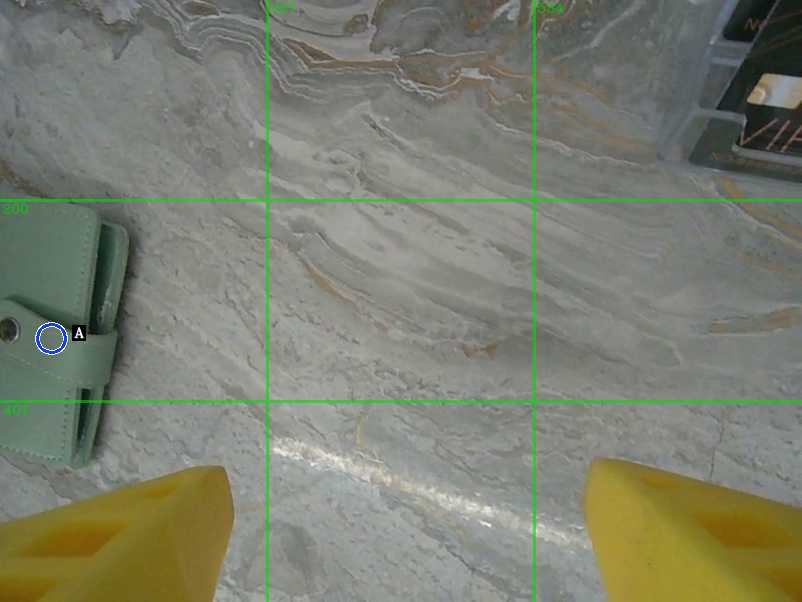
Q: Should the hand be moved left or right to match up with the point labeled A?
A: left
